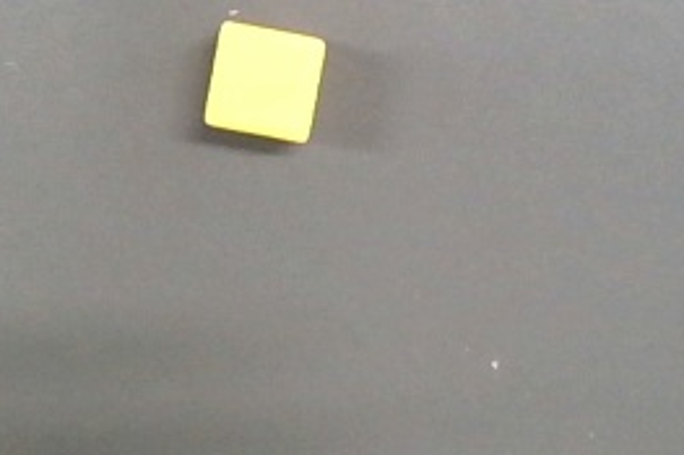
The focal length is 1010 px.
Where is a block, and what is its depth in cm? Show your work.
Pixel: (266, 74)
Opposite edges: (210, 72), (318, 91)
Size in the image = √((318 − 210)² + (91 − 72)²) = 110 px
True size ≈ 5.1 cm
Depth = focal length × true size / size in the image = 1010 × 5.1 / 110 = 46.8 cm
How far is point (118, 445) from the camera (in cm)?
55.5
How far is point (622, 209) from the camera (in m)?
0.530
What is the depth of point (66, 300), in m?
0.542
